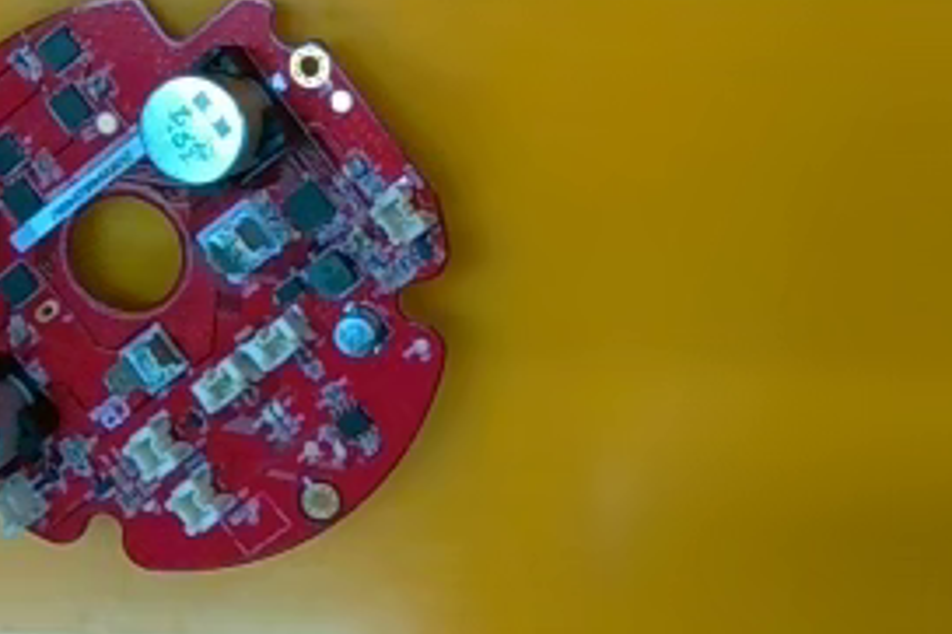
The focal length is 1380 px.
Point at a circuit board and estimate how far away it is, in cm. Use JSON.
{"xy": [281, 366], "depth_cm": 21.6}
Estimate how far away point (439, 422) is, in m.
0.23
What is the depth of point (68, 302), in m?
0.22
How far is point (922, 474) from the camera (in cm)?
24.0
